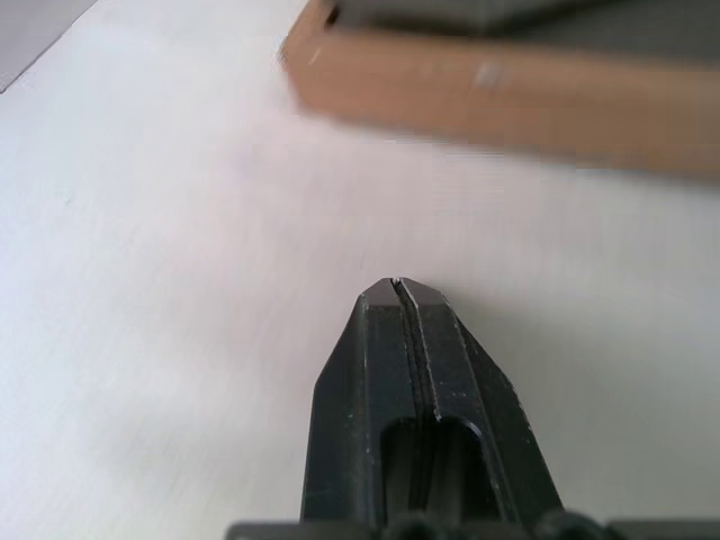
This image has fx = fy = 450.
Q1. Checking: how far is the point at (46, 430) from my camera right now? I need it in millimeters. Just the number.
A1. 107

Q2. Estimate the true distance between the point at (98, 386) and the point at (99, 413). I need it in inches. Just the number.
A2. 0.3

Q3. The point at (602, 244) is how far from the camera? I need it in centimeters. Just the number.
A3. 9.8

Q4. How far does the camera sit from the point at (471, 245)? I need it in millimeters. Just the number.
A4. 104

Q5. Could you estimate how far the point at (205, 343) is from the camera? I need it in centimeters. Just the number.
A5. 10.7

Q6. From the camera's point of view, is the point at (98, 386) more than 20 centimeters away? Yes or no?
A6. no

